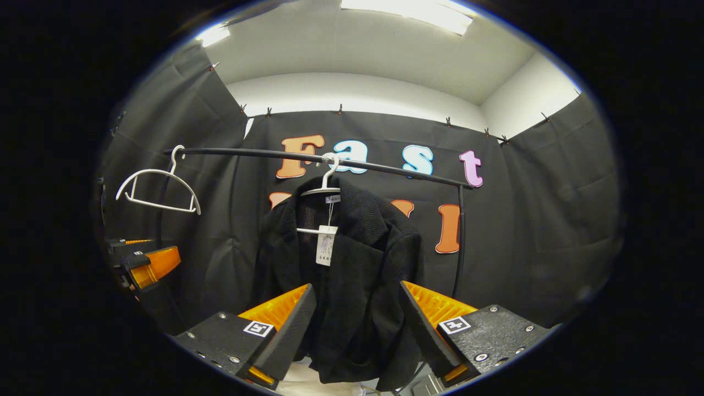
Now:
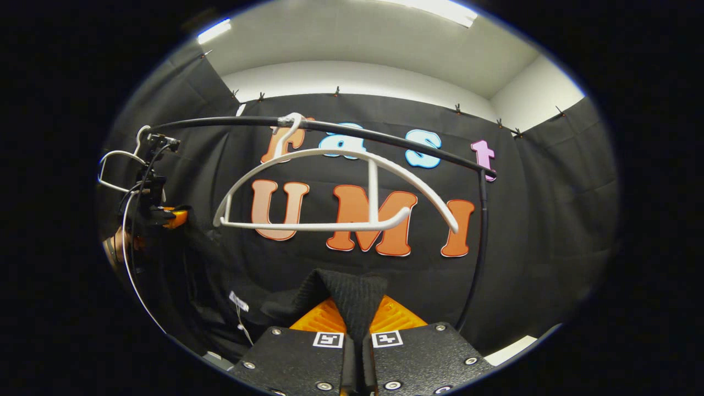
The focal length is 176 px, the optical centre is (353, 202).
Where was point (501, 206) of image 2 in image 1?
[487, 209]
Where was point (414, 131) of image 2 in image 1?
[410, 146]
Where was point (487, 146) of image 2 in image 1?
[474, 155]
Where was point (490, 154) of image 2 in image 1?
[477, 162]
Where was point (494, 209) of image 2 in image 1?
[479, 211]
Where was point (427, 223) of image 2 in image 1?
[422, 225]
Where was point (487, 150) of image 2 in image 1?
[473, 160]
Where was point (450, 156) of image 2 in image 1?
[437, 178]
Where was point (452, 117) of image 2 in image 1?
[444, 131]
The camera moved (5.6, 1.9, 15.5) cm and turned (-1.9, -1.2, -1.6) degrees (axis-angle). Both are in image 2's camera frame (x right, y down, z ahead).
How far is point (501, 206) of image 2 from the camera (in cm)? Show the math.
Same point in image 1: (487, 209)
Lens distortion: too large to triangulate
Depth ≈ 74.8 cm
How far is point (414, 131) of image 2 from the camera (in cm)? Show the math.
Same point in image 1: (410, 146)
Lens distortion: too large to triangulate
Depth ≈ 85.6 cm
